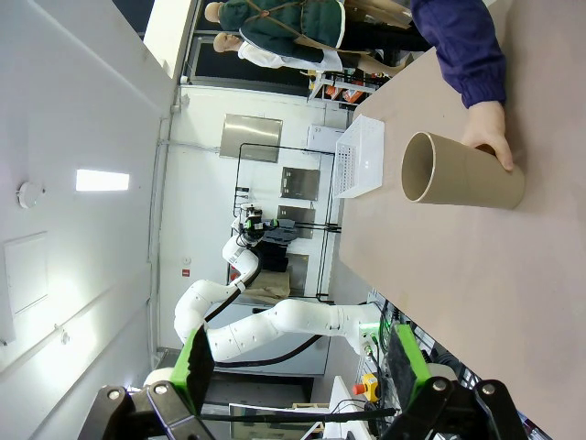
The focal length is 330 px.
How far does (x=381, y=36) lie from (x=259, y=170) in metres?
2.605

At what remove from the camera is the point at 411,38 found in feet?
6.036

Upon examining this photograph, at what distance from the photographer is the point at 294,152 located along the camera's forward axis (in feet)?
13.800

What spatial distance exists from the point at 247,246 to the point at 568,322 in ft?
3.974

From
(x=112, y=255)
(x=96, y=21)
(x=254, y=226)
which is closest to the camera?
(x=254, y=226)

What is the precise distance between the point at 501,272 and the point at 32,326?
2399 millimetres

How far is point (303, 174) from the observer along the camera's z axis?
4246mm

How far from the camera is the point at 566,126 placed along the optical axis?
28.8 centimetres

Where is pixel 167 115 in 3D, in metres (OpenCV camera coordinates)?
(-1.636, -1.510, 3.843)

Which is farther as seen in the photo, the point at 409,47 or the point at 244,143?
the point at 244,143

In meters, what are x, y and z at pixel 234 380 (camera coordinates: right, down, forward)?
(-1.017, 2.451, 5.145)

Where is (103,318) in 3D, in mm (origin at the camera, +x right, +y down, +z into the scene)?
(-1818, 797, 2714)

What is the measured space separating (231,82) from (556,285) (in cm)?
444.3

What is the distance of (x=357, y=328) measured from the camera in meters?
1.085

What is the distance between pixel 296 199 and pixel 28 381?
356.3 centimetres

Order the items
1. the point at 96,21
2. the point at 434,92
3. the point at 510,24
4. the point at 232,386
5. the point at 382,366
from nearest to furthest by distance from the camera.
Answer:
the point at 510,24, the point at 434,92, the point at 382,366, the point at 96,21, the point at 232,386

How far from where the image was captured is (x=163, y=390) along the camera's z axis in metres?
0.088

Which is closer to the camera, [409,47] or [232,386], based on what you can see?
[409,47]

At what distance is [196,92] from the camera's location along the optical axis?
13.258 feet

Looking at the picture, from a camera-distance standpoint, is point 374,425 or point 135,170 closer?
point 374,425

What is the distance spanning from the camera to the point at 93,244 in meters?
2.506

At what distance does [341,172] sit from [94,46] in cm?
213.7

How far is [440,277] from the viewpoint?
56.8 cm
